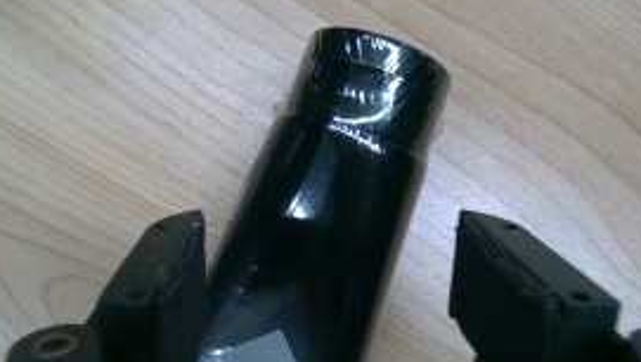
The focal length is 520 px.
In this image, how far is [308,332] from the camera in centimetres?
11.7

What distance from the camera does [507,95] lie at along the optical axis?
0.159 meters

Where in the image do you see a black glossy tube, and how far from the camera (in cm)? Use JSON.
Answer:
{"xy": [341, 221], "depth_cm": 11.9}

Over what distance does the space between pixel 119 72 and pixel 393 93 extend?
0.091 metres

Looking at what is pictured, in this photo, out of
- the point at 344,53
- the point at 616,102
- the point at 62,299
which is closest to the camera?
the point at 344,53

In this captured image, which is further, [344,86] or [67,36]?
[67,36]

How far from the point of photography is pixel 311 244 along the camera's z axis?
4.64 inches

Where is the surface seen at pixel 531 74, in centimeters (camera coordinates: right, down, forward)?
(6.2, -3.1, 16.1)

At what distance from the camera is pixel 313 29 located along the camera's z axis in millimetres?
159

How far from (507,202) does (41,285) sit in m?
0.137

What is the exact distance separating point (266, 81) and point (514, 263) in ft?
0.317

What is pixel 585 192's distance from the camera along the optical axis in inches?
6.11

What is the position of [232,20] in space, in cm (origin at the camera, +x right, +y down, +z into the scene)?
(-2.7, -4.8, 15.8)

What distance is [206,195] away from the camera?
0.485 feet

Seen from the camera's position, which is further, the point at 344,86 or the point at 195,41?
the point at 195,41

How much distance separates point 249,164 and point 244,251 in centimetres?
4.7

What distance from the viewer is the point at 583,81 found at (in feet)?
0.529

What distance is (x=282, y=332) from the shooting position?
0.116 meters
